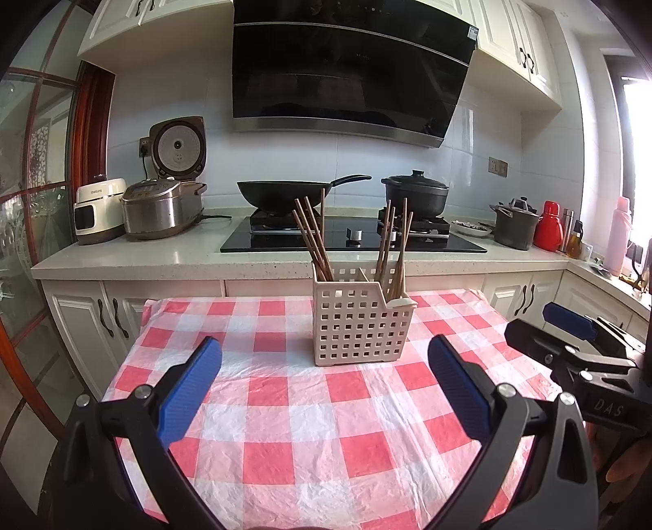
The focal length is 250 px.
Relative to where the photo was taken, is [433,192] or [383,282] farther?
[433,192]

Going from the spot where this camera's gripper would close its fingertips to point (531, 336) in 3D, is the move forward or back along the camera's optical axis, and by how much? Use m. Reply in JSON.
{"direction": "back", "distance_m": 0.022}

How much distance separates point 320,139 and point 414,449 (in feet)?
3.56

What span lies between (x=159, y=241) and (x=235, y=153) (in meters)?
0.51

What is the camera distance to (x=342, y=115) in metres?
0.85

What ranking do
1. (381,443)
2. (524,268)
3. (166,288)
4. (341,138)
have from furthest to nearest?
(341,138) > (524,268) > (166,288) > (381,443)

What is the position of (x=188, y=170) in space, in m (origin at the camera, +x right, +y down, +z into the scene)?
(-0.558, -0.400, 0.861)

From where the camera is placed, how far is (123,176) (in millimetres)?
870

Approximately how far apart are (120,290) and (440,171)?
1396mm

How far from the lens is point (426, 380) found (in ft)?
1.12

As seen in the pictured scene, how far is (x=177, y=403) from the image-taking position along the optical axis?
0.230 feet

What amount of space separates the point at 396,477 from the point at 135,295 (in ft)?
2.21

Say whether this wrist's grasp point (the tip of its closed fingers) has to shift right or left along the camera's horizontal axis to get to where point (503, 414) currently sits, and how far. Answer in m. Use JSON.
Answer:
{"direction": "right", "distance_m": 0.058}

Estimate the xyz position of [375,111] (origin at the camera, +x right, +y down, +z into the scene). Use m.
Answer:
(0.197, -0.619, 0.840)

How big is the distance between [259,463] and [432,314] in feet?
1.50

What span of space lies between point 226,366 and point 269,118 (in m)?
0.87

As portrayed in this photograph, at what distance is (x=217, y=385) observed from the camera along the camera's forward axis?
0.31m

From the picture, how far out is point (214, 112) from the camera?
0.86 meters

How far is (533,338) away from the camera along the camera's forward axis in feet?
0.35

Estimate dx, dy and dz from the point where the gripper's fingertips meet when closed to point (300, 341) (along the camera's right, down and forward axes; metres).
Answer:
(-0.043, 0.093, 0.298)

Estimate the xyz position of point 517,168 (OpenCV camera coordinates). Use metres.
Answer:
(1.218, -0.635, 1.155)

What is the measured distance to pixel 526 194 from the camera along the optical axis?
45.37 inches

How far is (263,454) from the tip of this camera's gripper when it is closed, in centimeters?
20.9

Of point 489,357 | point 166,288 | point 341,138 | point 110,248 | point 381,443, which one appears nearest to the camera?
point 381,443

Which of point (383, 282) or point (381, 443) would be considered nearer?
point (381, 443)

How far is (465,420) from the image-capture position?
2.81 inches

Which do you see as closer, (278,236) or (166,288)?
(166,288)
